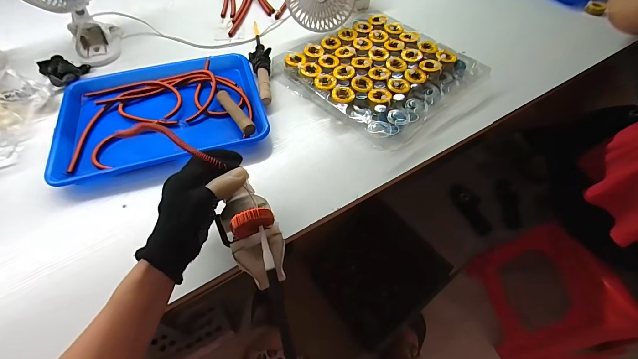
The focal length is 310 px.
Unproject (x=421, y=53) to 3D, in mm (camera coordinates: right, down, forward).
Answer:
(199, -246, 611)

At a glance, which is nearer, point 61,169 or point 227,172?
point 227,172

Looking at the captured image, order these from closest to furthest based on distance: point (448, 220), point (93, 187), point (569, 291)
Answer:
point (93, 187) < point (569, 291) < point (448, 220)

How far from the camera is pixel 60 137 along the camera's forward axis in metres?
0.495

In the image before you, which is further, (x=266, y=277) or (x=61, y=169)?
(x=61, y=169)

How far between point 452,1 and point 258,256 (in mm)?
853

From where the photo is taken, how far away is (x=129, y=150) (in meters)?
0.502

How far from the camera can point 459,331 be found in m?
1.145

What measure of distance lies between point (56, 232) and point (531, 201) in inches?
54.14

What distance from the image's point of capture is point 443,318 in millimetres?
1199

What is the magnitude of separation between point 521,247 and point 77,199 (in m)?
1.087

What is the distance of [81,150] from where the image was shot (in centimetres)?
49.8

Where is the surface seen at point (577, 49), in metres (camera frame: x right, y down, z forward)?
(0.527, -0.267, 0.649)

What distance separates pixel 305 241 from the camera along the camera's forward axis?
92.6 cm

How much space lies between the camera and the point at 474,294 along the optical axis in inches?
44.03

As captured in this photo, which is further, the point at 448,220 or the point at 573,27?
the point at 448,220

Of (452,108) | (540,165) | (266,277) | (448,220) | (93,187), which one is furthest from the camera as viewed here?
(448,220)

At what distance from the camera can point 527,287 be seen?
3.075ft

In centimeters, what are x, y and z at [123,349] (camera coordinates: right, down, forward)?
(-16.9, 14.7, 26.7)

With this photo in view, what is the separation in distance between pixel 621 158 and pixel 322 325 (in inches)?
30.42

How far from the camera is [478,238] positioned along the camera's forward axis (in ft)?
4.142

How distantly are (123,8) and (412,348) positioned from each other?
1253 mm

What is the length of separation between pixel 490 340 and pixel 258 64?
44.22 inches
